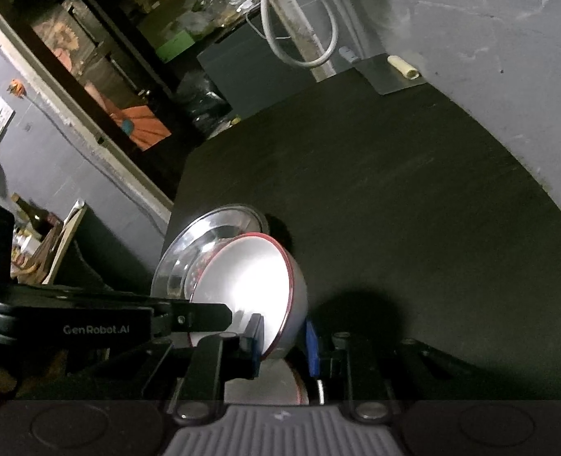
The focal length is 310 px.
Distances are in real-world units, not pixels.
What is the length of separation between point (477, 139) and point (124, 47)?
173.8 cm

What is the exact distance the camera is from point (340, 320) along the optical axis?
0.792 ft

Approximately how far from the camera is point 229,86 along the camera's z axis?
1.18m

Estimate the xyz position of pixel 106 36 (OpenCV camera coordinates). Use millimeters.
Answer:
(-926, -1048, 1200)

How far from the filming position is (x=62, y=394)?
0.164ft

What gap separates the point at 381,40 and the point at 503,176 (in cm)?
42.0

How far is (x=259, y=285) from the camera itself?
178mm

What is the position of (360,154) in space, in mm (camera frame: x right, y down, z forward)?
(100, -93, 366)

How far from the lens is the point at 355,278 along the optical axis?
0.26 meters

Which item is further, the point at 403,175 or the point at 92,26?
the point at 92,26

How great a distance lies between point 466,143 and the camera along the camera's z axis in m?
0.29

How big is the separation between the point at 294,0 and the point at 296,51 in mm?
452

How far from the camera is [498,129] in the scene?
0.26 metres

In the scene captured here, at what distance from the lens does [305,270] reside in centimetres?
29.4

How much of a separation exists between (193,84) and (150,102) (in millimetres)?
344

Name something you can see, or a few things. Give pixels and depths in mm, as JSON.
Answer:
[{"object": "cluttered shelf", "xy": [214, 12], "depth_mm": 1578}]

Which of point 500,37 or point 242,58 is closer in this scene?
point 500,37

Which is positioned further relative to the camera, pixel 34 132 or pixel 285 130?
pixel 34 132
